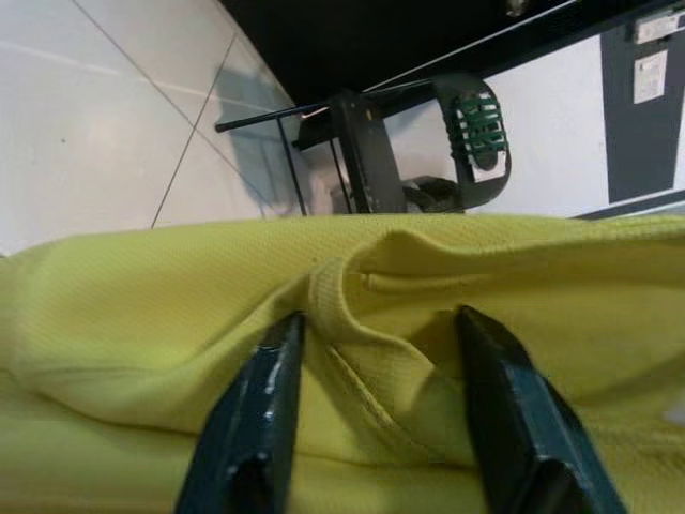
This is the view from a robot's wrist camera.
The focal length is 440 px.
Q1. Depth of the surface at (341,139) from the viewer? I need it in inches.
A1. Around 39.3 in

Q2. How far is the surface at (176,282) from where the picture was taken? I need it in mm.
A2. Around 125 mm

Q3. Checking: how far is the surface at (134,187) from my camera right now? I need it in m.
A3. Around 0.832 m

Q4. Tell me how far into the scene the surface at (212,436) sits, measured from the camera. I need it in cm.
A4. Around 7.4 cm

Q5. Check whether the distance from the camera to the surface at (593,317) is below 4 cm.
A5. No

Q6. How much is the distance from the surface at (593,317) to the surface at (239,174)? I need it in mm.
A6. Around 1066 mm

